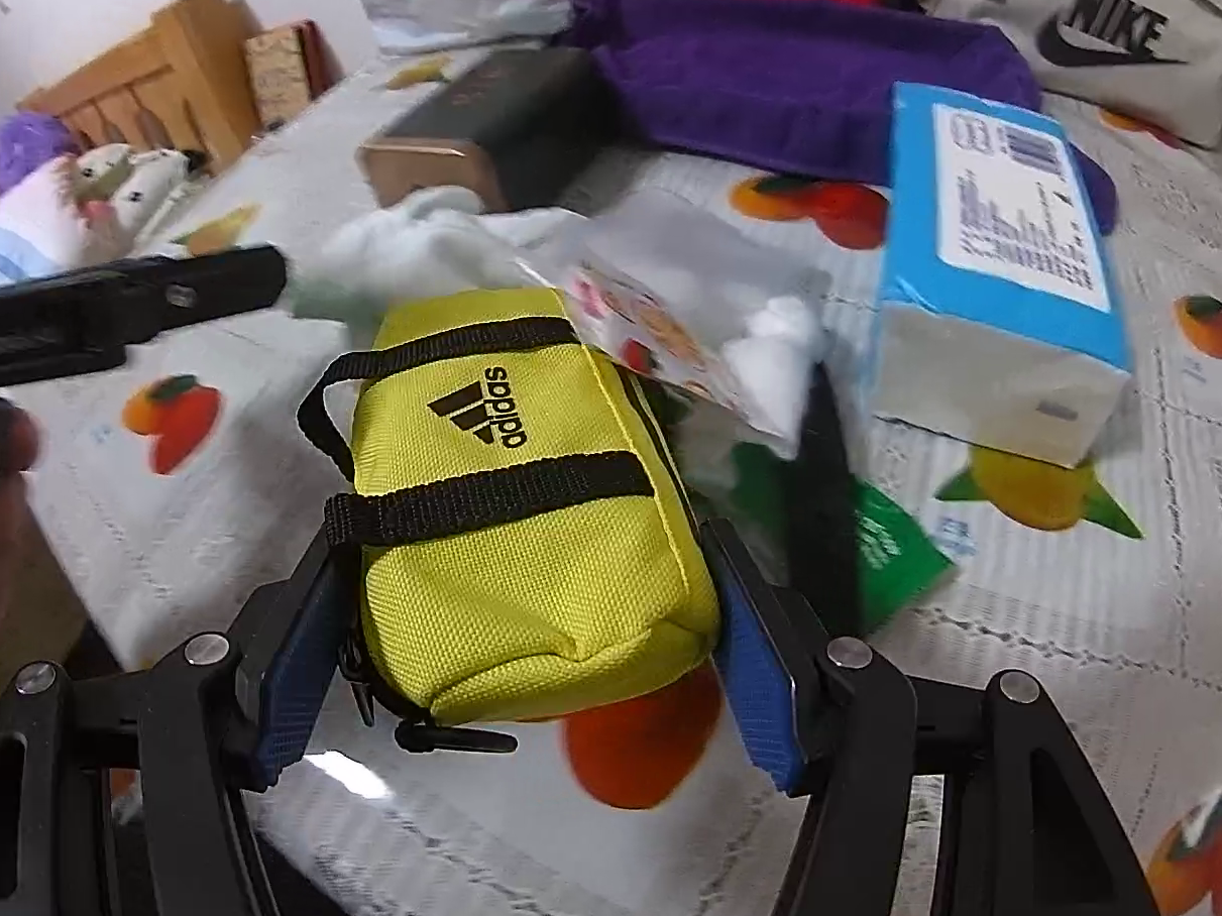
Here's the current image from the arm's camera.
Find the true width of the yellow pouch. Measure in m.

From the image, the width of the yellow pouch is estimated at 0.058 meters.

Tell me the distance from the viewpoint to the yellow pouch. Measure in m.

The photo places the yellow pouch at a depth of 0.101 meters.

